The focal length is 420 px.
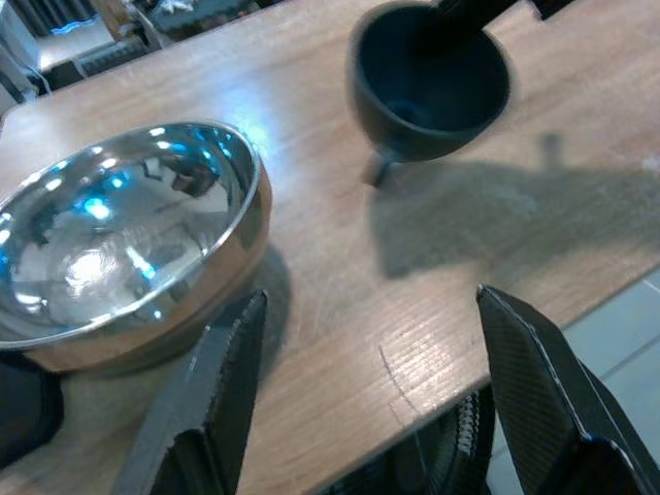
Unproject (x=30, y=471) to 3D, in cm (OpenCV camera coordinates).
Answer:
(-14.8, 11.2, 20.9)

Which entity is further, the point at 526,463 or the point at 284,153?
the point at 284,153

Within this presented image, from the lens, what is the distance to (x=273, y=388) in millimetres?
215

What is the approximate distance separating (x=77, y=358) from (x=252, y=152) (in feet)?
0.450

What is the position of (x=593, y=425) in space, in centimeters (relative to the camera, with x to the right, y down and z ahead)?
(4.0, 2.8, 6.5)

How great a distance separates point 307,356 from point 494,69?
0.611 feet

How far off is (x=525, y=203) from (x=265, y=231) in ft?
0.547

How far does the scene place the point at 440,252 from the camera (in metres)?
0.257

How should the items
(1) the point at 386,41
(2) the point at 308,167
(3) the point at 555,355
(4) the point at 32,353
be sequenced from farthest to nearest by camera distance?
1. (2) the point at 308,167
2. (1) the point at 386,41
3. (4) the point at 32,353
4. (3) the point at 555,355

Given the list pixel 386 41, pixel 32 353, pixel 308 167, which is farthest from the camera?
pixel 308 167

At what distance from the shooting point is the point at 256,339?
95mm

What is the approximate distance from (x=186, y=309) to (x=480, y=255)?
16.6 centimetres

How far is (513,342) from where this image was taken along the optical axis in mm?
89

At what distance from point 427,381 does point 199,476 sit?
15.8 centimetres

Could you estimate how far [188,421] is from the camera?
0.065 metres

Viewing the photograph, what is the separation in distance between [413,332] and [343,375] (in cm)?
4.3

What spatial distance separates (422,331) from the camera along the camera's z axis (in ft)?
0.734

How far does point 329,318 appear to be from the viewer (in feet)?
0.785

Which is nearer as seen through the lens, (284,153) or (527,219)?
(527,219)

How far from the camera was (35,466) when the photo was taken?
21.0cm

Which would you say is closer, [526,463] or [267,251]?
[526,463]

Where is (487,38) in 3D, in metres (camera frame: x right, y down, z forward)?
(0.086, -0.114, 0.232)

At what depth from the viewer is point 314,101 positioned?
42.4cm
